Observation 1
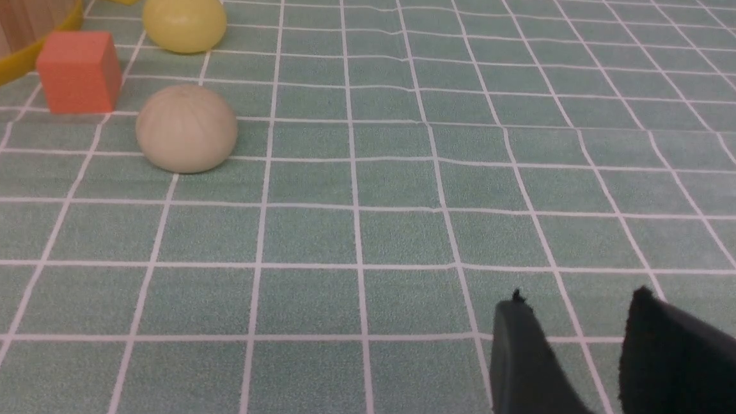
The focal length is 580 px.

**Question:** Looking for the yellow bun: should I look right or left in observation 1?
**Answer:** left

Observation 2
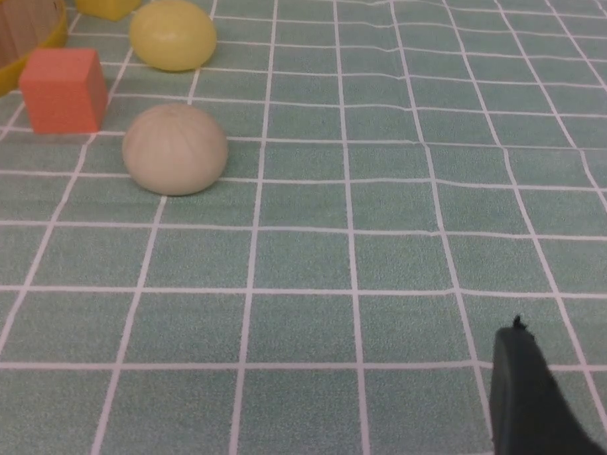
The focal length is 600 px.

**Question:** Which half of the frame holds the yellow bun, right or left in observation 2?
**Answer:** left

